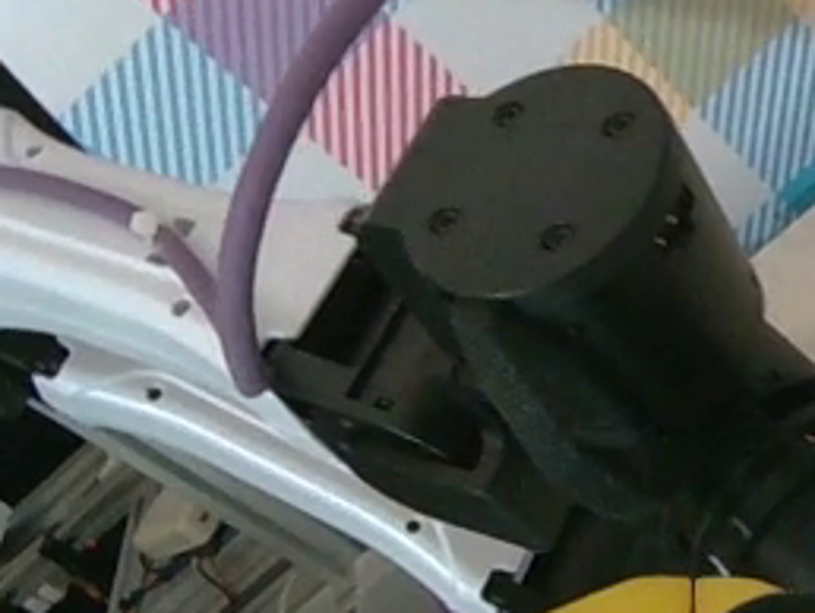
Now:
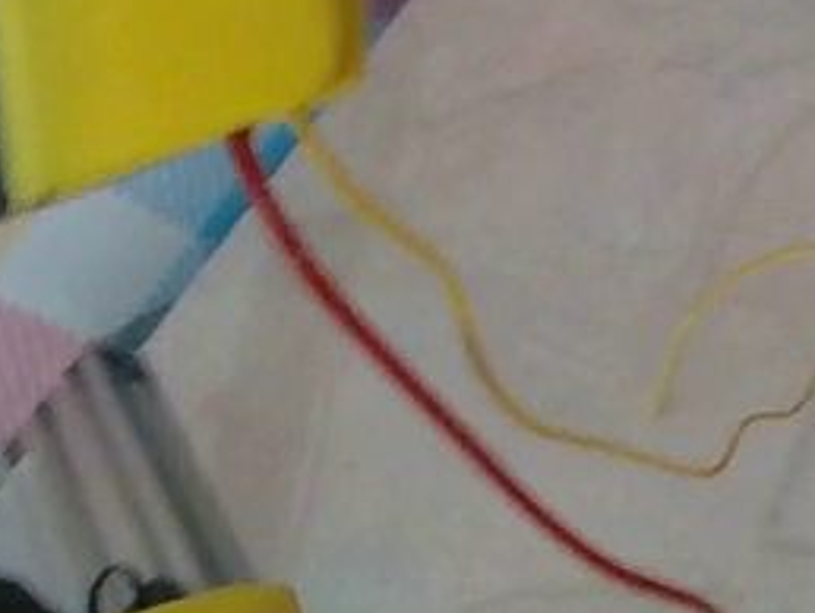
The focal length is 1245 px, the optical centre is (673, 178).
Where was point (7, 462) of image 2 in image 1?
hidden
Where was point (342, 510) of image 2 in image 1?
out of view
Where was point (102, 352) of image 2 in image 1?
hidden
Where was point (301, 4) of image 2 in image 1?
moved
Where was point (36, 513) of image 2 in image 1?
hidden
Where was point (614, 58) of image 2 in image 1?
out of view
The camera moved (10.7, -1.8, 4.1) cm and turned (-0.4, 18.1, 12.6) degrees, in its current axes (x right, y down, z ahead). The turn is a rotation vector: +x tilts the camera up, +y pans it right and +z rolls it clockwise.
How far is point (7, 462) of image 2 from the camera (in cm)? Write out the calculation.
In image 1: hidden, so can't triangulate
Depth by eye ≈ 73.5 cm
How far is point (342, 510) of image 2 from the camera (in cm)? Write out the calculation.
In image 1: out of view, so can't triangulate
Depth by eye ≈ 53.9 cm
